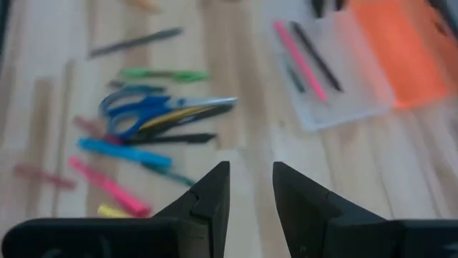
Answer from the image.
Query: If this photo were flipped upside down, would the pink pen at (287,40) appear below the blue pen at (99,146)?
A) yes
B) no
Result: A)
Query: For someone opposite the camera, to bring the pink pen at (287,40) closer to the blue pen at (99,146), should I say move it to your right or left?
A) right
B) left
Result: A)
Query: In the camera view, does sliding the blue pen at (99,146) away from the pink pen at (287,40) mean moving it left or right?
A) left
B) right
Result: A)
